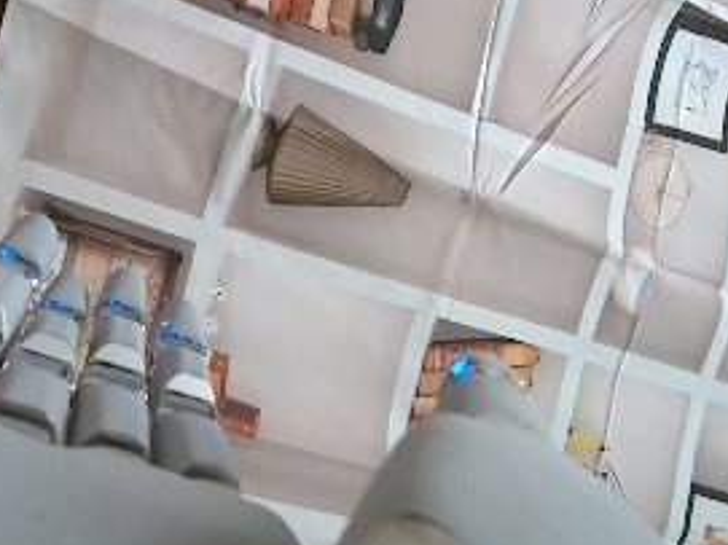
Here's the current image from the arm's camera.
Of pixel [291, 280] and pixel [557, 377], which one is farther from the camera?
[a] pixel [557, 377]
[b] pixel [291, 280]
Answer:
a
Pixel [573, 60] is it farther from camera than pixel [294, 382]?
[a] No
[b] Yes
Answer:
b
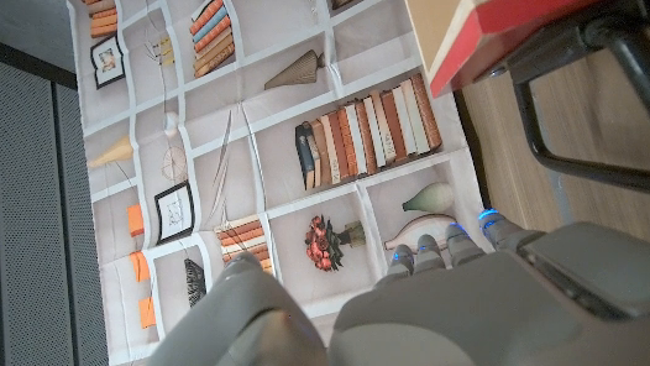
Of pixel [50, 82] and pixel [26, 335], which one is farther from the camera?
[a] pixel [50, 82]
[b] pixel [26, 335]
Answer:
a
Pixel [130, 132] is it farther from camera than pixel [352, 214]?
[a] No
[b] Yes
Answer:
b
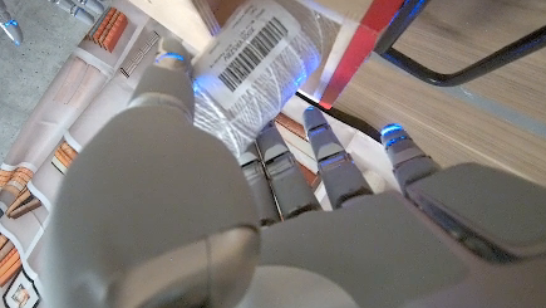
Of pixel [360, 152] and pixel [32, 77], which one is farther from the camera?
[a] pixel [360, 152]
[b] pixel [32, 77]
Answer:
b
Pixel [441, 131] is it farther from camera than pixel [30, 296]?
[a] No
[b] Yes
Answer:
a
